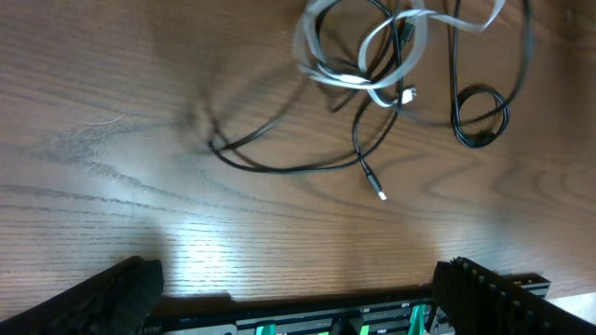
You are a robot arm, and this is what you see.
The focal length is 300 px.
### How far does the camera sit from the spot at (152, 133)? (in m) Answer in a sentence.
The camera sees the spot at (152, 133) at a depth of 0.269 m.

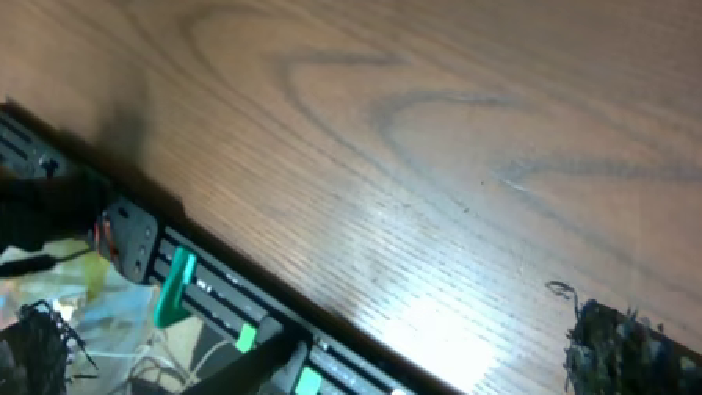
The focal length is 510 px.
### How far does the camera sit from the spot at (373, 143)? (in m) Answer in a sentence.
The camera sees the spot at (373, 143) at a depth of 0.380 m.

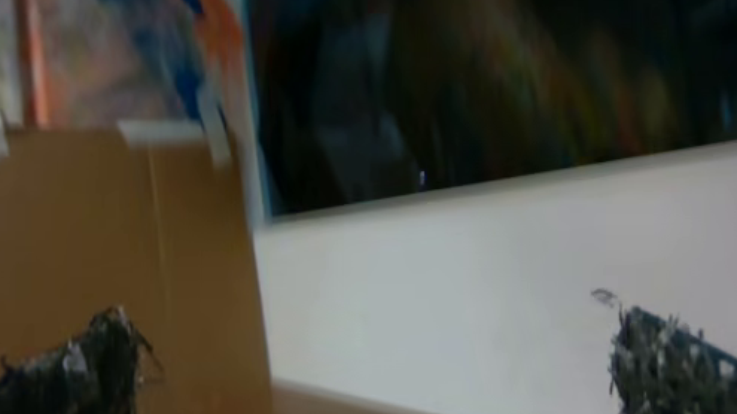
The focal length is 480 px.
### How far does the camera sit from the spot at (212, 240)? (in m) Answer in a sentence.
The camera sees the spot at (212, 240) at a depth of 1.121 m.

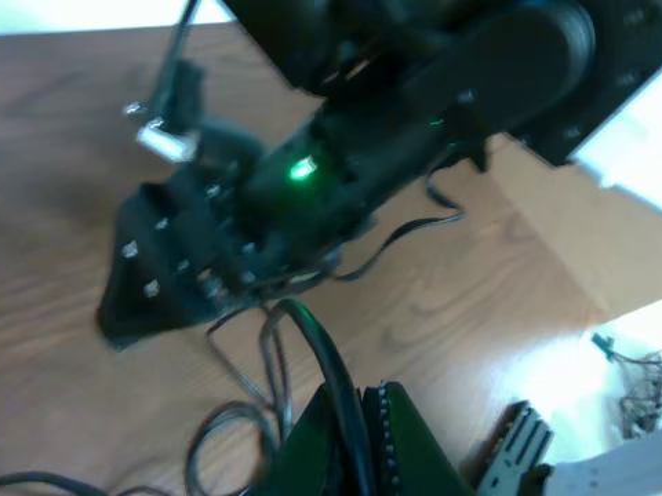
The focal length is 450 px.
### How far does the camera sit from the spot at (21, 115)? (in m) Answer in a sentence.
The camera sees the spot at (21, 115) at a depth of 0.494 m.

